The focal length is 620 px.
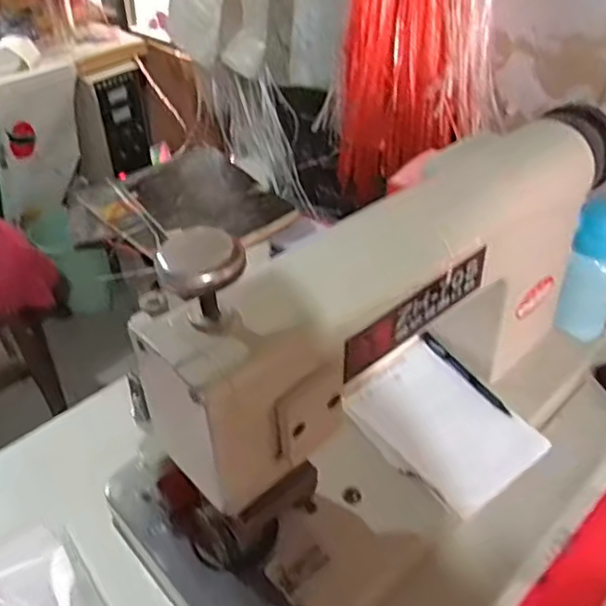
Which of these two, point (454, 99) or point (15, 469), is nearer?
point (15, 469)

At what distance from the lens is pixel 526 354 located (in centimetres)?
63.7

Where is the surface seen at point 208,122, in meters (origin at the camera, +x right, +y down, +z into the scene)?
(-0.272, -0.526, 1.755)

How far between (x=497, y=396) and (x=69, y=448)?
461 mm

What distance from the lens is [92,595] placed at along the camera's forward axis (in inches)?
21.64

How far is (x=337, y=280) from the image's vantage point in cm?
41.9

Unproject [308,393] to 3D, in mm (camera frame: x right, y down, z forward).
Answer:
(4, 58, 410)

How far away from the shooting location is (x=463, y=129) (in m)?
1.084

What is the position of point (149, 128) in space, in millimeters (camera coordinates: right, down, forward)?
(-513, -589, 2031)

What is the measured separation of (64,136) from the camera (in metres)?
1.643

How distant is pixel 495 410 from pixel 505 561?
0.140 m

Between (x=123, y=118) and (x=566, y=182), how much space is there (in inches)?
53.95

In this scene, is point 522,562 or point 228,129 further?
point 228,129

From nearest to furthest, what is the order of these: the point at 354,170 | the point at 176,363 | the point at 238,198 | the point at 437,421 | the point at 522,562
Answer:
the point at 176,363
the point at 522,562
the point at 437,421
the point at 354,170
the point at 238,198

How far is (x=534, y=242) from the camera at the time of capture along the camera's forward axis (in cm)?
61.0

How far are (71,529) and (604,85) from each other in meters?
0.953

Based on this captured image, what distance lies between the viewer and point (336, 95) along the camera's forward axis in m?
1.125

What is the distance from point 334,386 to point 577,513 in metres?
0.333

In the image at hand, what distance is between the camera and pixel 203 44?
1.531 meters

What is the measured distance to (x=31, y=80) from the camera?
4.930 ft

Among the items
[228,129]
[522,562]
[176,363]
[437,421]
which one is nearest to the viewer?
[176,363]

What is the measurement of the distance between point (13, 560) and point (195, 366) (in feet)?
1.192

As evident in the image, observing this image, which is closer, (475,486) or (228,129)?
(475,486)
